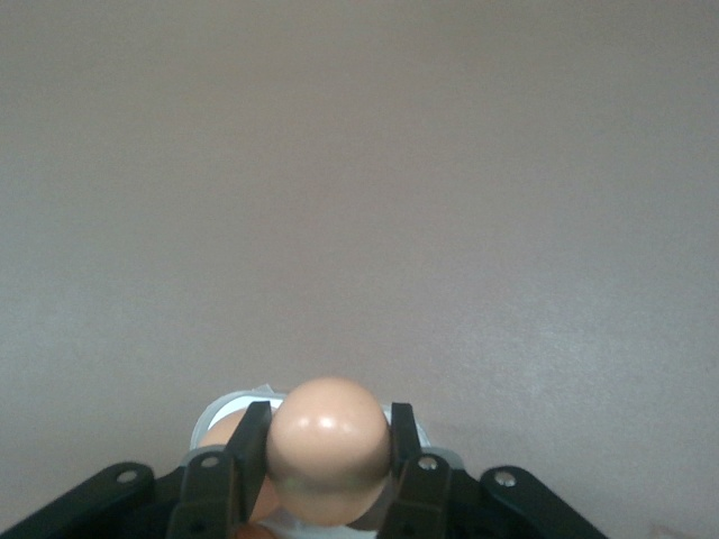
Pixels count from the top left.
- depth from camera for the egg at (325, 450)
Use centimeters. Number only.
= 13.8
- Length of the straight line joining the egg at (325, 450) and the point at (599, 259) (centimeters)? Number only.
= 16.0
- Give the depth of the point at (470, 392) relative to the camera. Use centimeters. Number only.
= 20.4
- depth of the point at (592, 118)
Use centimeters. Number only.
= 23.7
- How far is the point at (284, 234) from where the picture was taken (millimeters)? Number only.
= 256
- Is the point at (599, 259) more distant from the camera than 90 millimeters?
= Yep.
